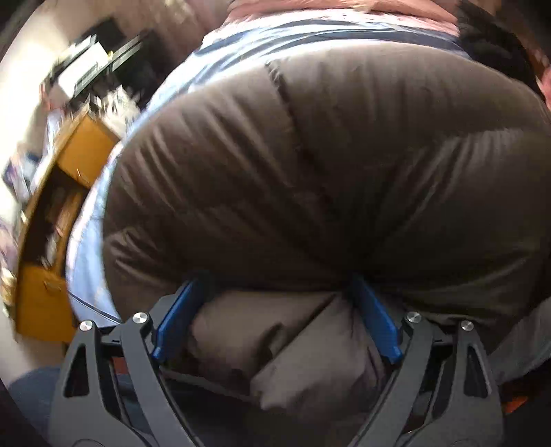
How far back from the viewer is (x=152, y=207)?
8.8 centimetres

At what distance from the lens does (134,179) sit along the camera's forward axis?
8.8 centimetres

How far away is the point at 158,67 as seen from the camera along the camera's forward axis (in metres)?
1.152

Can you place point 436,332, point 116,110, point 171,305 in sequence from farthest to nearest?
point 116,110 → point 171,305 → point 436,332

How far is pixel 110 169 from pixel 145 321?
447mm

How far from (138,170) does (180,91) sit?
0.434 meters

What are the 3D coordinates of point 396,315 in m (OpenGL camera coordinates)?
(0.050, -0.040, -0.071)

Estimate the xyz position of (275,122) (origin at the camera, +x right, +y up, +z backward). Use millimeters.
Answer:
(0, 37, -76)

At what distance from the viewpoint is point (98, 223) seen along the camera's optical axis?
285mm

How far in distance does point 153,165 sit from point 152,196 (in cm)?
1.5

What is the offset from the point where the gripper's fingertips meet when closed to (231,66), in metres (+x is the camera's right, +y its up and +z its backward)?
(-0.105, 0.396, -0.265)

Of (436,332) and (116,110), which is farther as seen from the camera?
(116,110)

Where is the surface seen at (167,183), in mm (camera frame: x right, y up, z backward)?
(-48, 16, -85)

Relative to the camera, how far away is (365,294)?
0.086 metres

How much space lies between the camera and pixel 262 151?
0.077m

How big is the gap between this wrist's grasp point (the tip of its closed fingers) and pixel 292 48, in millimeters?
509

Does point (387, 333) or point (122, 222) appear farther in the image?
point (122, 222)

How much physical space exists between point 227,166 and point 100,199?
1.340ft

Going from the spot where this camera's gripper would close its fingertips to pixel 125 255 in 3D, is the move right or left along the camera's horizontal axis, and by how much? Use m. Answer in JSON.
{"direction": "left", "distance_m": 0.079}

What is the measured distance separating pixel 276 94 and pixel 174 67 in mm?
1848

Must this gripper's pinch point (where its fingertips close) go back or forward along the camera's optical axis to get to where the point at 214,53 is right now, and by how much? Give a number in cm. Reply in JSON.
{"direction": "forward", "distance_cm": 37.6}

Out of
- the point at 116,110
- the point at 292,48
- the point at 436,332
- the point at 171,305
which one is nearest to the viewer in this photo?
the point at 436,332

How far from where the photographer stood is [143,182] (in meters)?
0.086

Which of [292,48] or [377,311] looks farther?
[292,48]

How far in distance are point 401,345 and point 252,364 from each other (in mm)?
57

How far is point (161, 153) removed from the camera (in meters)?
0.084

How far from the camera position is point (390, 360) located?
5.4 centimetres
